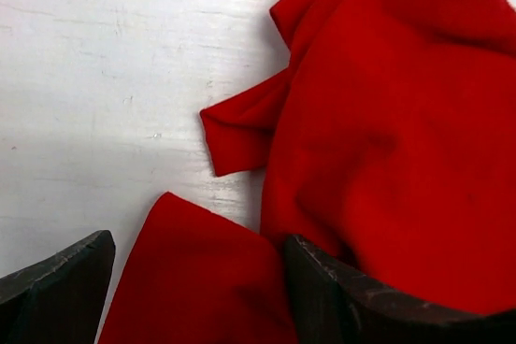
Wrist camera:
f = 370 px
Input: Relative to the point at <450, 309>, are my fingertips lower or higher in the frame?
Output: In the frame, the fingertips appear higher than the point at <450, 309>.
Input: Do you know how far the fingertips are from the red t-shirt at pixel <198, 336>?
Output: My estimate: 4.0 centimeters.
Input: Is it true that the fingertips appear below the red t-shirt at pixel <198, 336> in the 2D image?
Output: No.
